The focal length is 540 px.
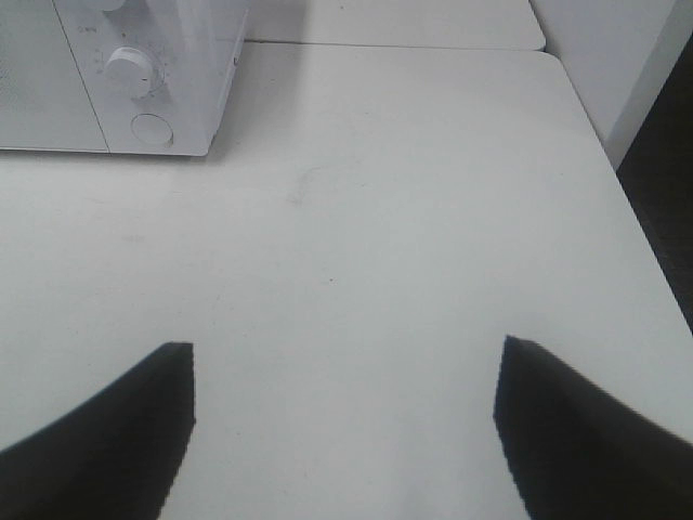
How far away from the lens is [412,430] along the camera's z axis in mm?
367

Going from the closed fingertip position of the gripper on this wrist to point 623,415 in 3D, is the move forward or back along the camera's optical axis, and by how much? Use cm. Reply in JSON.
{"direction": "back", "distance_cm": 3.4}

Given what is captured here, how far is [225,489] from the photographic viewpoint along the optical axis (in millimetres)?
340

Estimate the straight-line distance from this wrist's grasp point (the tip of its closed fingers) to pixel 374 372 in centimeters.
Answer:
28.3

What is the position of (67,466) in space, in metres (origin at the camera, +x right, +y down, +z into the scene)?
(-0.036, 0.029, 0.071)

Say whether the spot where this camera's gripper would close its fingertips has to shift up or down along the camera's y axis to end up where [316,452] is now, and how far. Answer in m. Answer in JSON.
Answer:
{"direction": "down", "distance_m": 0.108}

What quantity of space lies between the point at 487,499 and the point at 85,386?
280mm

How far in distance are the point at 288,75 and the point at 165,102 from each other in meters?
0.212

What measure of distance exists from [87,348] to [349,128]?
33.6 centimetres

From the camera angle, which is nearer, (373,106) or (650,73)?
(650,73)

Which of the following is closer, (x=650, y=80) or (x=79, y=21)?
(x=79, y=21)

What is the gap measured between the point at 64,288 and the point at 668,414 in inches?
18.16

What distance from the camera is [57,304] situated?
0.425m

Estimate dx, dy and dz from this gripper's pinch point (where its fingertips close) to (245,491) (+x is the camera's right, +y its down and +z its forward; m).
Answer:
(-0.063, 0.126, 0.219)

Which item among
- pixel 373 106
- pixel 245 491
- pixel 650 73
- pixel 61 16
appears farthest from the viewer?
pixel 373 106

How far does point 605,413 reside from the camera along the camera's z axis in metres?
0.086

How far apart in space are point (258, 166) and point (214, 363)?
0.220 m

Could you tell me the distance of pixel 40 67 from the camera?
0.455 m

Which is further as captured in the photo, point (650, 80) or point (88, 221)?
point (650, 80)

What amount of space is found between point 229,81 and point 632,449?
1.936 feet

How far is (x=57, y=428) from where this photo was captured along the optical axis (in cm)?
8.2

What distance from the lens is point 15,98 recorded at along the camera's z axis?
0.478m

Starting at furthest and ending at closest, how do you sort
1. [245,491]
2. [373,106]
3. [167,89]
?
[373,106]
[167,89]
[245,491]

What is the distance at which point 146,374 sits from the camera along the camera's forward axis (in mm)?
98

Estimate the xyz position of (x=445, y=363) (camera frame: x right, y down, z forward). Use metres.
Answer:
(0.073, 0.092, 0.401)

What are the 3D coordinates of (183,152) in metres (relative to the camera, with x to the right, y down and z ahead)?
(-0.156, -0.083, 0.518)

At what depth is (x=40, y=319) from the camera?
416 millimetres
